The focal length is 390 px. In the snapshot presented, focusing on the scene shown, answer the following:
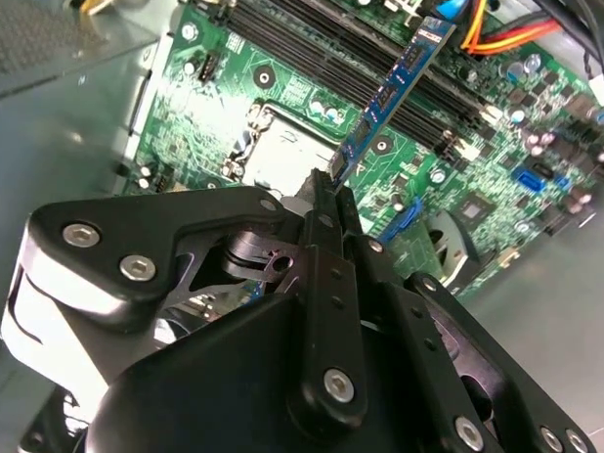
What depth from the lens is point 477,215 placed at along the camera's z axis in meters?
0.240

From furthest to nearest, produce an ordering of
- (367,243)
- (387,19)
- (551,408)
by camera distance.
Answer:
(387,19) > (367,243) > (551,408)

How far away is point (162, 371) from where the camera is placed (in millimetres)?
61

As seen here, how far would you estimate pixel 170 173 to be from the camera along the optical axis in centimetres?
23.9

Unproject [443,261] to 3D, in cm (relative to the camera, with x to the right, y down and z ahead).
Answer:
(7.0, 1.7, 19.3)

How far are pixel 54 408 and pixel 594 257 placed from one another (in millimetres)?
275

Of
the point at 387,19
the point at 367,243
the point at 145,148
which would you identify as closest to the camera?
the point at 367,243

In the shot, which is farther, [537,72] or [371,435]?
[537,72]

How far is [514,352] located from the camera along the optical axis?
0.229 meters

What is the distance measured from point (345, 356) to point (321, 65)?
0.534ft

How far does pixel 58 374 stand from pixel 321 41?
176 mm

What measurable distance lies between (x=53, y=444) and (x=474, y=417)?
163 millimetres

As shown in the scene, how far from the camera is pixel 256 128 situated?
218mm

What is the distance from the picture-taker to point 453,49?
18.4cm

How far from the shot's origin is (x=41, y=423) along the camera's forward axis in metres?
0.156

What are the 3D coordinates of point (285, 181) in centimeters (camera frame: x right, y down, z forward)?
(-1.0, -2.7, 23.1)

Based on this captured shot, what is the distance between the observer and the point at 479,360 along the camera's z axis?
10.1cm

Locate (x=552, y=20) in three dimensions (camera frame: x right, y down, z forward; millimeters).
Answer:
(93, -77, 143)

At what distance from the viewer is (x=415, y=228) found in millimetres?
221

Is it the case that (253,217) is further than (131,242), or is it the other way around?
(253,217)

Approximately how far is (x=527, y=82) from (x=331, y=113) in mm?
101

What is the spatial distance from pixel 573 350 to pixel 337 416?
195 millimetres

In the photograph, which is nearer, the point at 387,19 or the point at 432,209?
the point at 387,19
